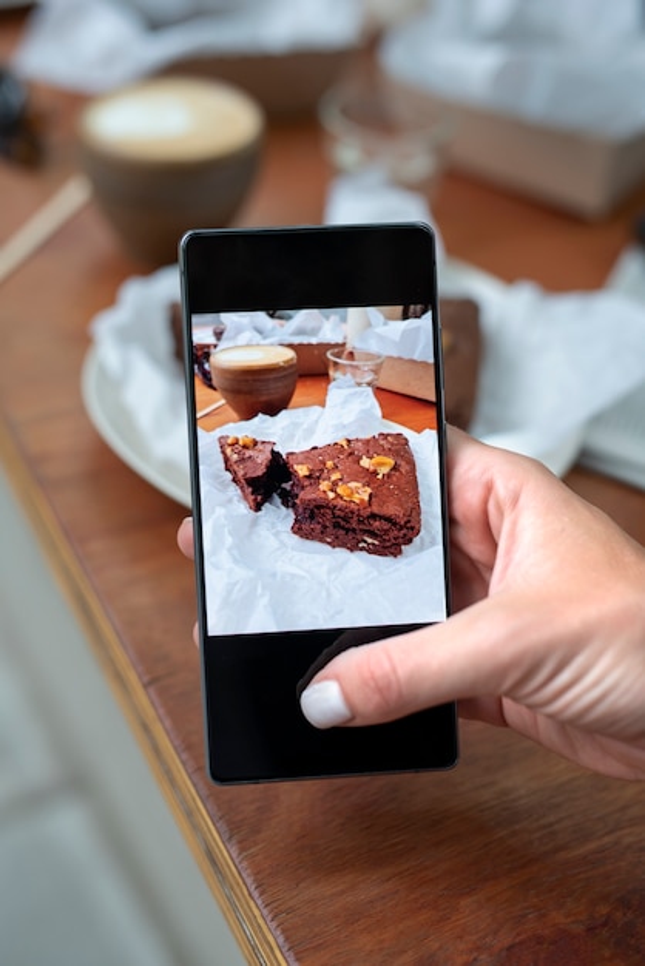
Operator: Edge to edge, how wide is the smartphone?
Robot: 7.7 centimetres
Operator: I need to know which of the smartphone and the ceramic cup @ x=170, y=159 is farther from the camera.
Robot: The ceramic cup
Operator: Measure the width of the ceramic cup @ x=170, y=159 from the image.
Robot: 8.9 centimetres
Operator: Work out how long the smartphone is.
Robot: 16.8 centimetres
